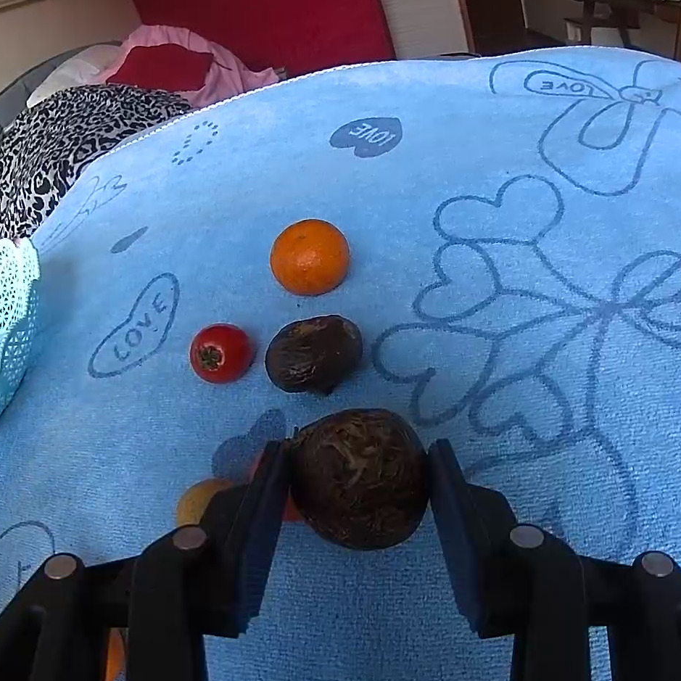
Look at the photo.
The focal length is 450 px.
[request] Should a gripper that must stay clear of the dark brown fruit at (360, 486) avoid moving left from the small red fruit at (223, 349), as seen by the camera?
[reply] No.
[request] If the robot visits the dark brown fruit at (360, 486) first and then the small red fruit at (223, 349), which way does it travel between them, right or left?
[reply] Left.
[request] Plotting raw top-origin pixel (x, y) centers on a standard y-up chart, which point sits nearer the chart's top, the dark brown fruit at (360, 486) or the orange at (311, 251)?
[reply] The dark brown fruit.
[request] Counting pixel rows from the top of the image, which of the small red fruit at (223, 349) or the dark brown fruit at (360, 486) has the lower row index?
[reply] The small red fruit.
